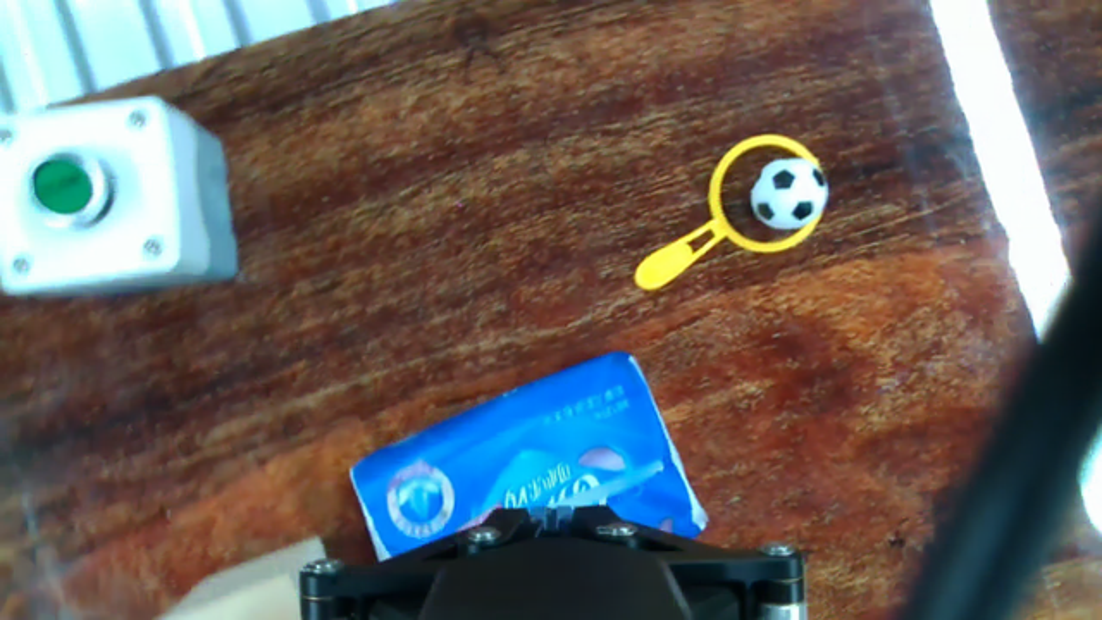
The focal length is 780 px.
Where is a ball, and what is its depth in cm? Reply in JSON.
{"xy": [792, 195], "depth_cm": 37.9}
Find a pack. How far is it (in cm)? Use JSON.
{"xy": [515, 465], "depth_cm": 35.3}
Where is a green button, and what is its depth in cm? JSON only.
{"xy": [61, 185], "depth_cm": 31.1}
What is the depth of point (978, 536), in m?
0.42
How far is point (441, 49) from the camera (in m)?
0.40
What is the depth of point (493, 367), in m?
0.40
